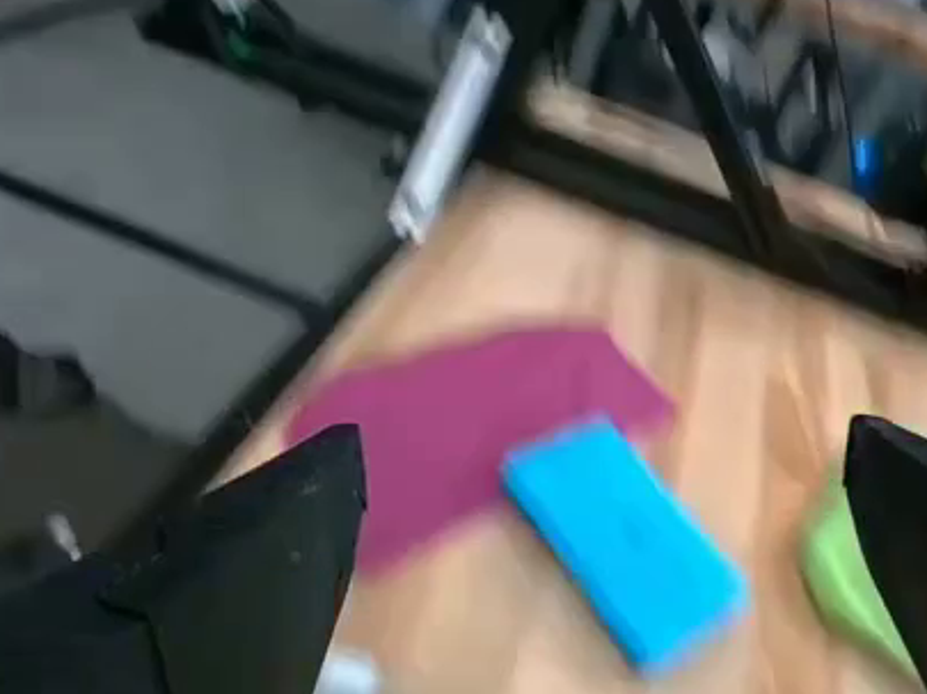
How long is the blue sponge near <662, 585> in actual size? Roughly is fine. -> ~107 millimetres
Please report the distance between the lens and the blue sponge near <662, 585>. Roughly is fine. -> ~308 millimetres
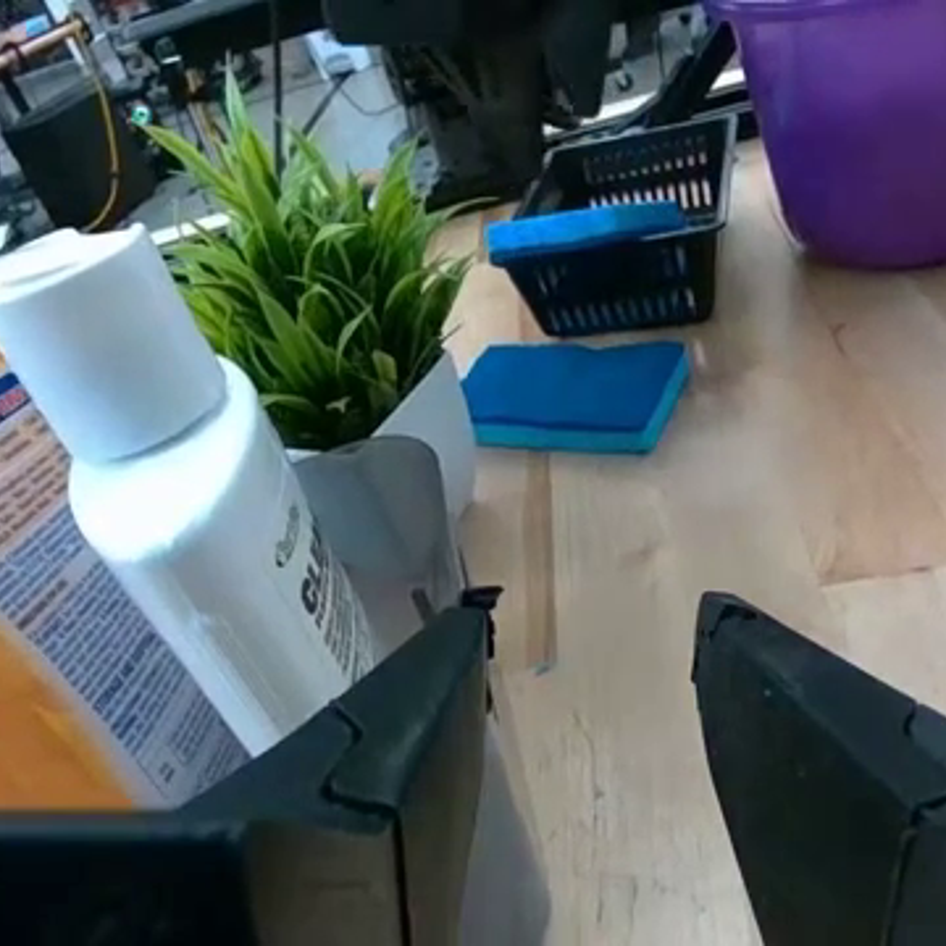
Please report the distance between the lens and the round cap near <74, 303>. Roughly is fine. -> ~114 millimetres
